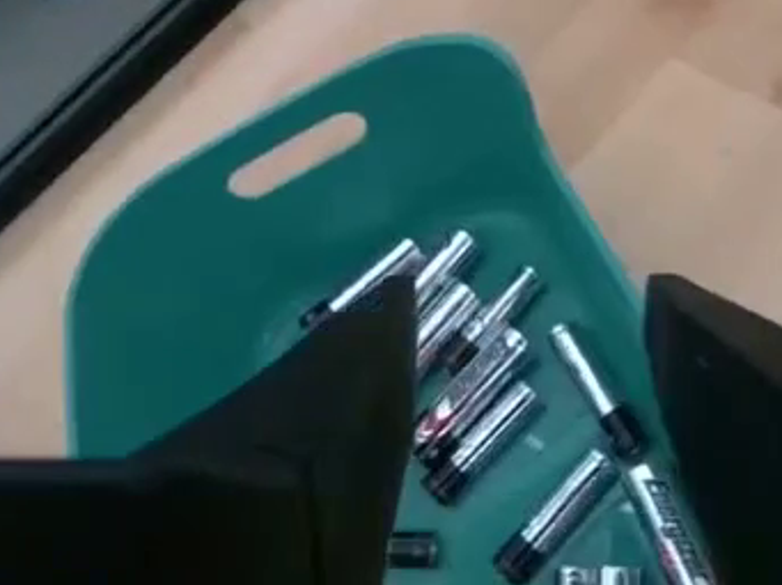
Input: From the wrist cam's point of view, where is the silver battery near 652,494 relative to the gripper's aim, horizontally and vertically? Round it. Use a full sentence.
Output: To face the silver battery near 652,494 head-on, the hand should translate 2 inches to the right and 4 inches down.
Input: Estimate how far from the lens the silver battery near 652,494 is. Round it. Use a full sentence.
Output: The z-distance from the camera to the silver battery near 652,494 is 8 inches.
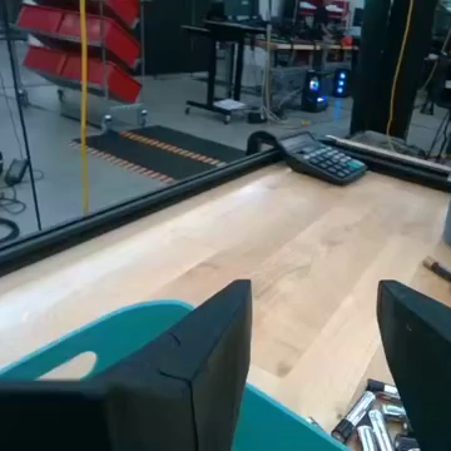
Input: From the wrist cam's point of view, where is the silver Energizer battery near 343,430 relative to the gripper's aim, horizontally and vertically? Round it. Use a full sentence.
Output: To face the silver Energizer battery near 343,430 head-on, the hand should translate 1 inch to the right and 6 inches down.
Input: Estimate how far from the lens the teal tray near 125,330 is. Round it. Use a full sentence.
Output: The z-distance from the camera to the teal tray near 125,330 is 8 inches.
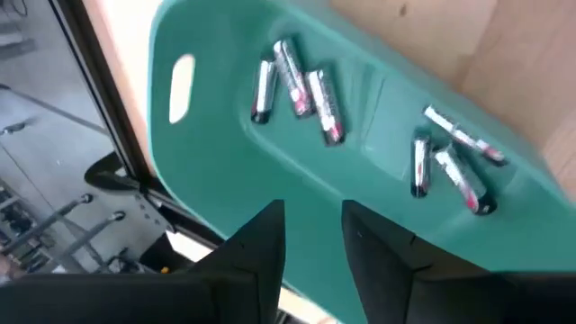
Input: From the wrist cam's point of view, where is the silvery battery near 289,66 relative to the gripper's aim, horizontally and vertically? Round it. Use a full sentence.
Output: To face the silvery battery near 289,66 head-on, the hand should translate 0 inches to the left and 2 inches up.
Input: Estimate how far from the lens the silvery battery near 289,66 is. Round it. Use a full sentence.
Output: The z-distance from the camera to the silvery battery near 289,66 is 7 inches.
